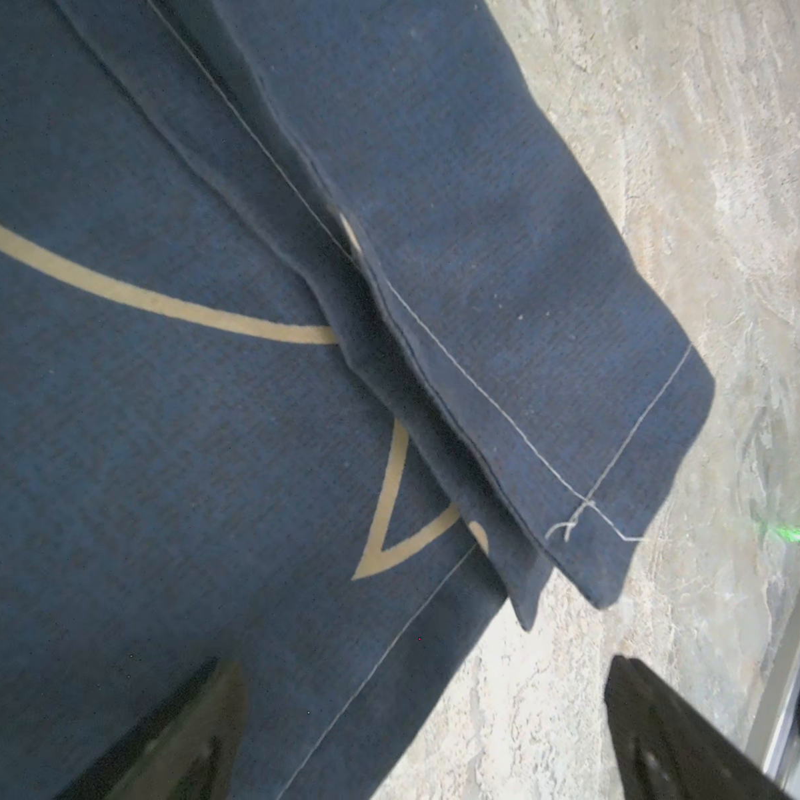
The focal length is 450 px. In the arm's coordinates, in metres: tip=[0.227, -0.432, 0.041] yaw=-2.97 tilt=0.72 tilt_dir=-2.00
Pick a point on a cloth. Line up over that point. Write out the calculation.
Cloth: pixel (256, 368)
Spot straight below the gripper: (396, 625)
Error right in the picture ≈ -0.036 m
Error up in the picture ≈ 0.059 m
Picture right, in the arm's axes = (cos(yaw), sin(yaw)) = (cos(-2.97), sin(-2.97)) = (-0.985, -0.171)
Picture up, in the arm's axes = (-sin(yaw), cos(yaw)) = (0.171, -0.985)
Move = error right · picture right + error up · picture up = -0.036 · (-0.985, -0.171) + 0.059 · (0.171, -0.985) = (0.046, -0.052) m
Target = tip + move = (0.227, -0.432) + (0.046, -0.052) = (0.273, -0.484) m
Distance to move = √(0.046² + (-0.052)²) = 0.069 m
Lined up already (within 0.02 m)? 0.069 ≥ 0.02, so no
